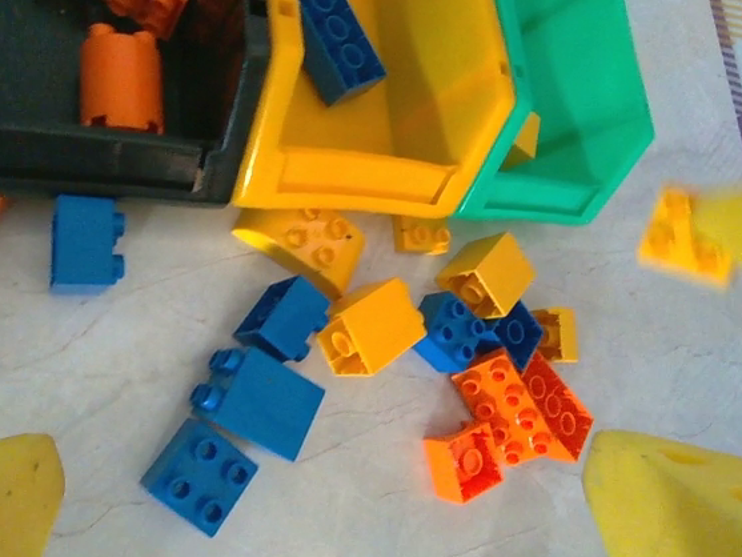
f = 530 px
### The gripper is over the blue brick near [199, 477] and must go to the orange brick near [566, 415]. Which way across the image should it move, left or right?
right

### Suppose a grasp at the current spot misses the blue brick near [199, 477]. Seen from the camera, which side of the blue brick near [199, 477] did the empty grasp land on, left or right?
right

### Which border of the image, left or right, is farther from the orange brick near [566, 415]?
left

